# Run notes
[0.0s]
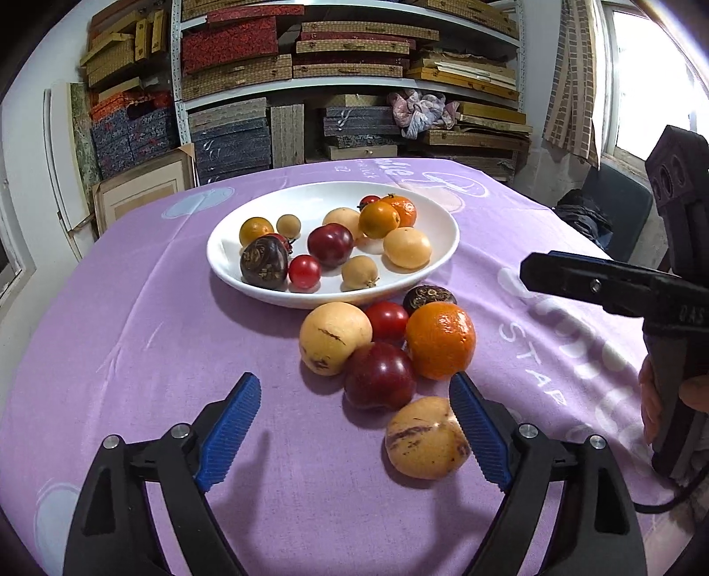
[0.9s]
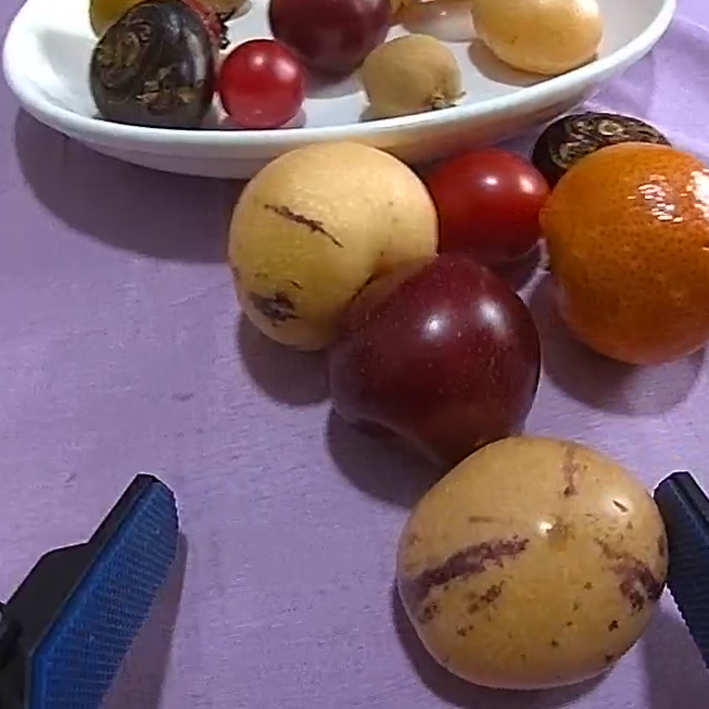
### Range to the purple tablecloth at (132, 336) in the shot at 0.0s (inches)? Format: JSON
{"result_in": 7.7}

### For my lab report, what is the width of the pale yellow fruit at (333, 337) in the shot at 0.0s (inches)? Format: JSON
{"result_in": 1.8}

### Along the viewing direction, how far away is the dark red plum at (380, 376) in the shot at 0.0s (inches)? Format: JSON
{"result_in": 5.3}

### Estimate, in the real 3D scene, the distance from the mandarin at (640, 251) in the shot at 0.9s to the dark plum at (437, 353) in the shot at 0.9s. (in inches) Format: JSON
{"result_in": 1.7}

